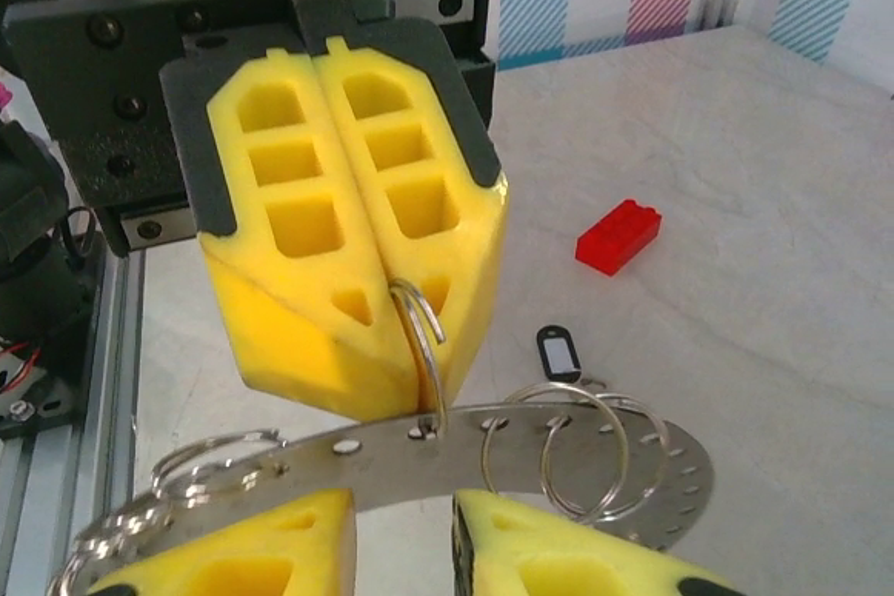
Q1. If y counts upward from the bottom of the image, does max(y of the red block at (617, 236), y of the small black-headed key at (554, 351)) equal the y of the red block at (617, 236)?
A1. yes

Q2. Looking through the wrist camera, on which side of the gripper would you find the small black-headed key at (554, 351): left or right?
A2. right

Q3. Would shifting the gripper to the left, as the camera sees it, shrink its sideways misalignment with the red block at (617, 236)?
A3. no

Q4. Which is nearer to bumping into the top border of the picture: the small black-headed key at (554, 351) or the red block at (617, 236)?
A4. the red block

